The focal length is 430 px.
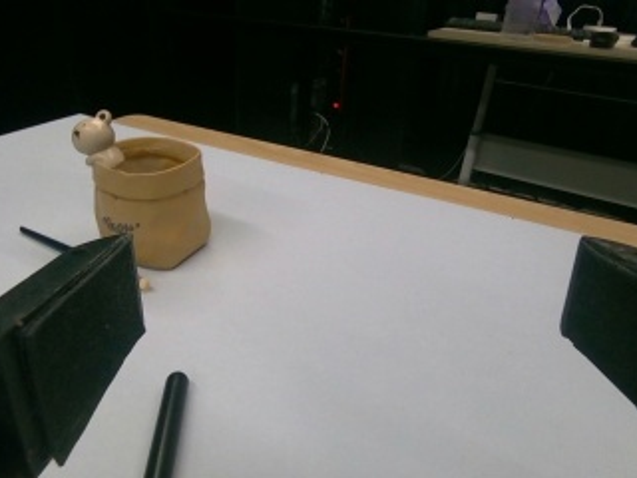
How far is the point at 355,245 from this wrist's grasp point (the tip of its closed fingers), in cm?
24.6

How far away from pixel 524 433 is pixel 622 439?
0.048m

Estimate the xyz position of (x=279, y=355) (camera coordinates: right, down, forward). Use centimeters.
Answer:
(-2.3, 6.8, 25.1)

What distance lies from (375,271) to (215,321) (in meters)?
0.123

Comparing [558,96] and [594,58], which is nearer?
[594,58]

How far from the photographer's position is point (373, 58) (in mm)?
1624

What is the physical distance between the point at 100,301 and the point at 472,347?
9.36 inches

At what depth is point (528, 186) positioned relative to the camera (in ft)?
5.310

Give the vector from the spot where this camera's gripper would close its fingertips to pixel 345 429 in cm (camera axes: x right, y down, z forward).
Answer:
(0.5, 8.7, 10.0)

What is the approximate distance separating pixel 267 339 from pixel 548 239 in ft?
0.869

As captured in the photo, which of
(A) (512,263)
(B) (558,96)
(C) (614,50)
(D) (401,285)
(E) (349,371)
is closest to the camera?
(E) (349,371)

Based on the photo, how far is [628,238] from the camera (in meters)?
0.419

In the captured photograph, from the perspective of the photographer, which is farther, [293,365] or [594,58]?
[594,58]

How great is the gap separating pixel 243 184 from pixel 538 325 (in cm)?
29.9

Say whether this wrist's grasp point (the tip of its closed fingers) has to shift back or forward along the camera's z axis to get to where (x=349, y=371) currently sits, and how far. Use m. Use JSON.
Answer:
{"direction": "forward", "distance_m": 0.131}

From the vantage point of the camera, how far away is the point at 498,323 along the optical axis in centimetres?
28.2

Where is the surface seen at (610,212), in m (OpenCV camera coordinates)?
(1.027, -0.095, 1.521)

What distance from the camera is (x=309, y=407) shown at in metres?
0.222

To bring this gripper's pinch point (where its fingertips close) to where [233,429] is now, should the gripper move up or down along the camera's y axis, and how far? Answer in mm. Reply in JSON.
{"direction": "down", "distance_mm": 86}

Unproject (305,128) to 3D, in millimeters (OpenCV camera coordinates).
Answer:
(-59, -501, 1963)

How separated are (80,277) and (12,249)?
0.330 metres

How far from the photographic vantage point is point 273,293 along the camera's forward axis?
0.300 m

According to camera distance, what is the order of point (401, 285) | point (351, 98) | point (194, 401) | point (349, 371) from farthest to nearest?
point (351, 98), point (401, 285), point (349, 371), point (194, 401)

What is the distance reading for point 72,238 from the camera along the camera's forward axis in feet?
1.149

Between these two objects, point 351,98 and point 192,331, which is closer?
point 192,331

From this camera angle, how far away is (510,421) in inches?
8.66

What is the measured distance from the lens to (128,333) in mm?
82
